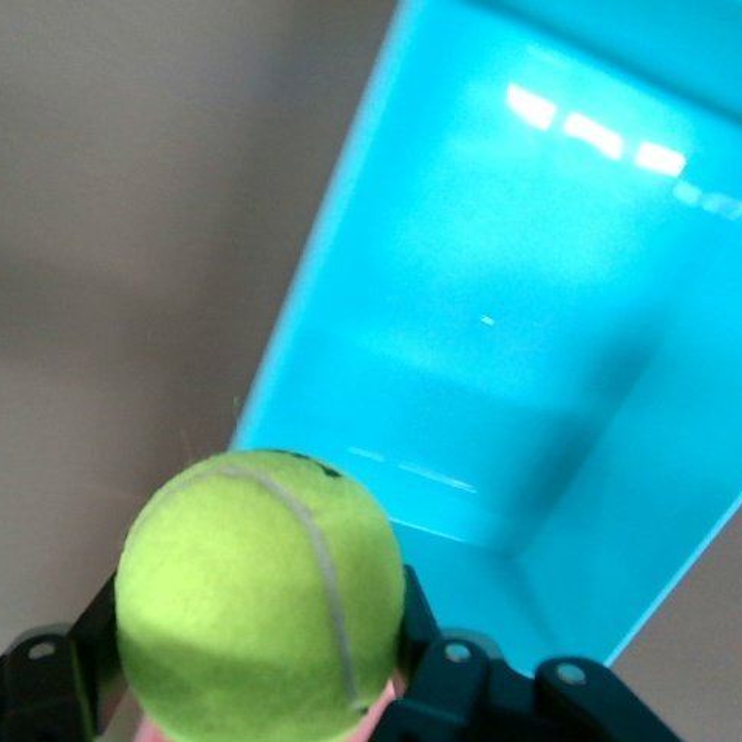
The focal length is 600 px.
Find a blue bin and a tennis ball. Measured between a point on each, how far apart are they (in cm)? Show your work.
Blue bin: pixel (538, 331), depth ~ 35.5 cm
Tennis ball: pixel (260, 583), depth ~ 11.4 cm
Gap across the image ~ 15.9 cm
Depth gap = 35.5 - 11.4 = 24.1 cm
Distance = sqrt(gap across the image**2 + depth gap**2) = sqrt(15.9**2 + 24.1**2) = 28.9 cm
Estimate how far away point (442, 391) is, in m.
0.369
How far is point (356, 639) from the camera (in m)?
0.117
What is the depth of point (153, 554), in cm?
12.0
